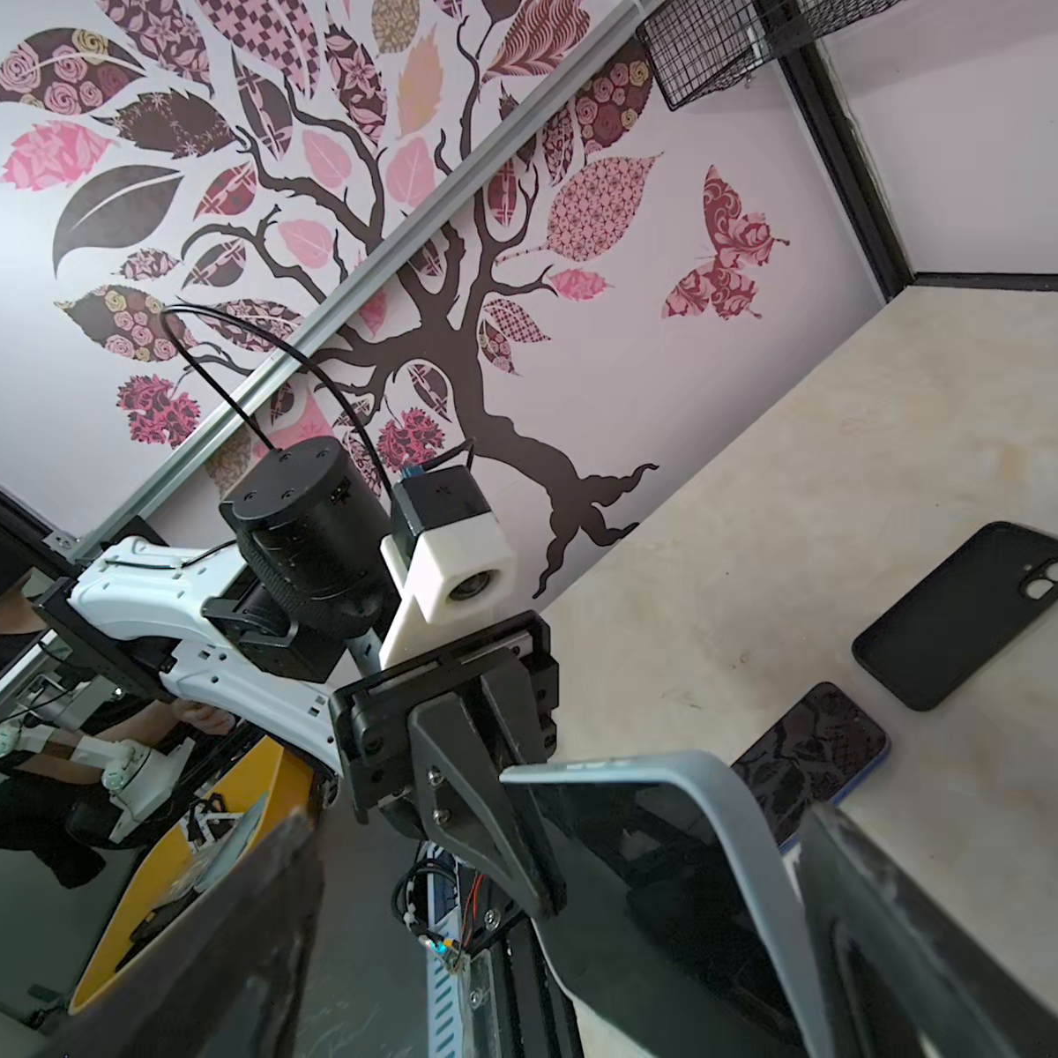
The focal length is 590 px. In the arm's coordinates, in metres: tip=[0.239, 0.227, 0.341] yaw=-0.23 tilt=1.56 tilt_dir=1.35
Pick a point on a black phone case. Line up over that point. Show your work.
Black phone case: at (965, 611)
Going straight down, the gripper lands at: (723, 1006)
Offset right in the image ≈ 0.145 m
Offset up in the image ≈ 0.279 m
Image right, in the arm's axes = (cos(yaw), sin(yaw)) = (cos(-0.23), sin(-0.23)) = (0.974, -0.228)
Image up, in the arm's axes = (-sin(yaw), cos(yaw)) = (0.228, 0.974)
Move = offset right * image right + offset up * image up = 0.145 * (0.974, -0.228) + 0.279 * (0.228, 0.974) = (0.205, 0.239) m
Target = tip + move = (0.239, 0.227) + (0.205, 0.239) = (0.444, 0.466) m
Distance to move = sqrt(0.205^2 + 0.239^2) = 0.315 m
Already lined up (within 0.02 m)? 0.315 >= 0.02, so no
